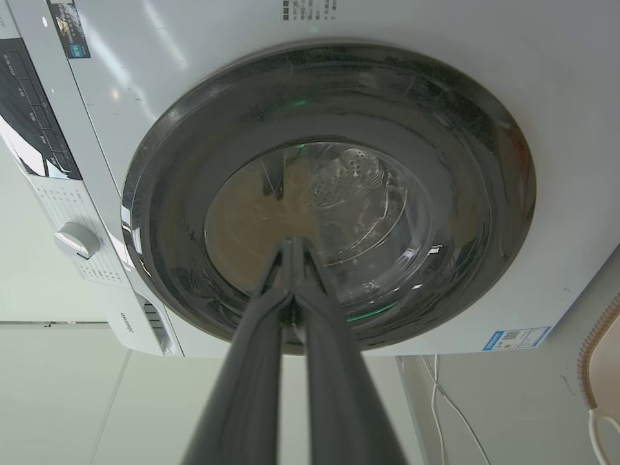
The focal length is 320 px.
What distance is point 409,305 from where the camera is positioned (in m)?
0.529

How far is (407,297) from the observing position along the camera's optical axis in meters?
0.526

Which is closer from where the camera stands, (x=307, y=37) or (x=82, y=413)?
(x=307, y=37)

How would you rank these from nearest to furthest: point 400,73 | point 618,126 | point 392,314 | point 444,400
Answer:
point 400,73
point 618,126
point 392,314
point 444,400

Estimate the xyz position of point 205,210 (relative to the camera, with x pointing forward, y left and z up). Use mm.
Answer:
(389, 130, 27)

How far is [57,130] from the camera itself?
36.6 centimetres

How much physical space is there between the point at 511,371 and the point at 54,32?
41.70 inches

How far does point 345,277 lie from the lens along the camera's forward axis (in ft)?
1.845

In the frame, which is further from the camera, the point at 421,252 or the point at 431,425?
the point at 431,425

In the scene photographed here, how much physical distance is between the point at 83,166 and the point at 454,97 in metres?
0.440

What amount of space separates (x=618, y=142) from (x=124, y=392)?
5.894ft

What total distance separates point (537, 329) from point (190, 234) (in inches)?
25.96

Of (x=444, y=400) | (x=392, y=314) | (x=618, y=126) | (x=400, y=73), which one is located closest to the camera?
(x=400, y=73)

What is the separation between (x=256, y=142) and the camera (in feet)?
1.070

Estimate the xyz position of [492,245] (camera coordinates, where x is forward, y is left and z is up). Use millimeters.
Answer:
(428, -236, -17)

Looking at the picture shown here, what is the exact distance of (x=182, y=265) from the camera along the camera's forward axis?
0.435 m

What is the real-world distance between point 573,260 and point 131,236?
25.91 inches

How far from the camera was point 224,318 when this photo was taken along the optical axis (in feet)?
1.677

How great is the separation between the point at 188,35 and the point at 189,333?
1.560 feet

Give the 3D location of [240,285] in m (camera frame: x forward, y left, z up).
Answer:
(0.508, 0.113, -0.084)

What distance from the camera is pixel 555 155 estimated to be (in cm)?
40.3

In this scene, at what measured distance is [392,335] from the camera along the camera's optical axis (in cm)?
55.3

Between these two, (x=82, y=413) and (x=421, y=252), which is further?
(x=82, y=413)
